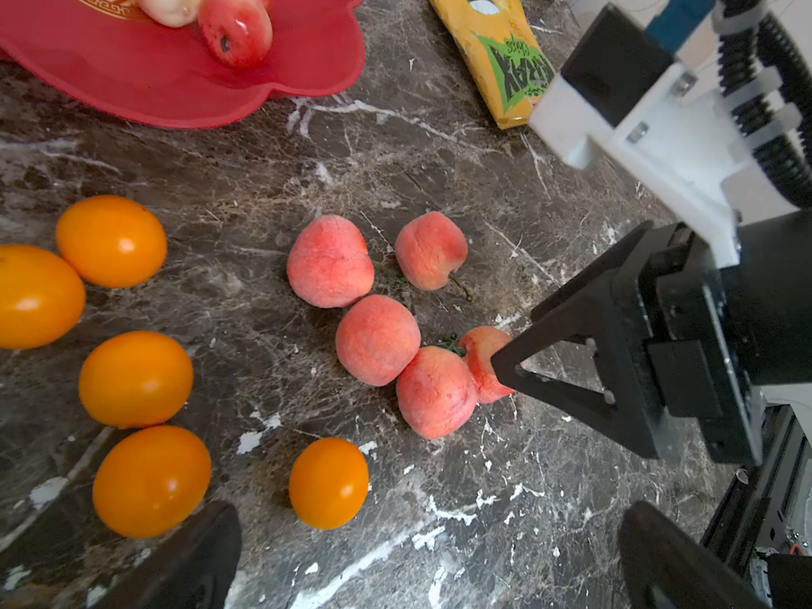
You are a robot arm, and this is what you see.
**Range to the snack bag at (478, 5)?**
~38.4 cm

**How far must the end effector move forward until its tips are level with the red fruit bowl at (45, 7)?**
~15.7 cm

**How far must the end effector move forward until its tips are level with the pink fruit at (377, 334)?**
~9.2 cm

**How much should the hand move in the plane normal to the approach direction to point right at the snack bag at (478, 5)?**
right 5.0 cm, up 15.6 cm

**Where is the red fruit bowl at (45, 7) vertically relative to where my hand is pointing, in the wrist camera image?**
up 12.0 cm

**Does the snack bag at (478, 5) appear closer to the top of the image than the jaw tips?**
yes

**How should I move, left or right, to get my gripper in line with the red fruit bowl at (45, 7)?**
left

